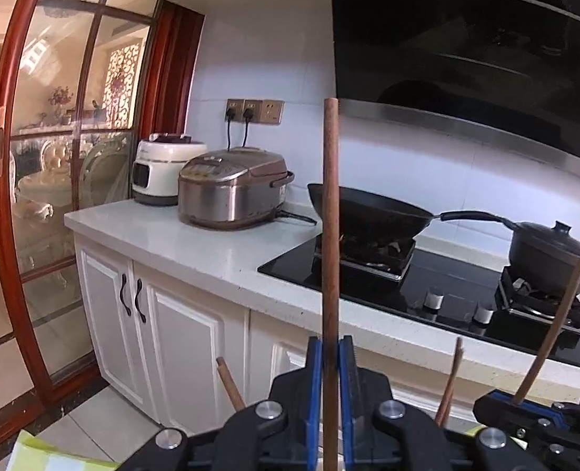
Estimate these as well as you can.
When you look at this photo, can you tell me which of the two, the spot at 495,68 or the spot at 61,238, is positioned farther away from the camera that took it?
The spot at 61,238.

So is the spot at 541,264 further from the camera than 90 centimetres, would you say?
No.

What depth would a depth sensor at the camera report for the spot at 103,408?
106.1 centimetres.

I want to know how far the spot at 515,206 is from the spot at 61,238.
161.6 centimetres.

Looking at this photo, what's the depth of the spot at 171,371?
82.2 centimetres.

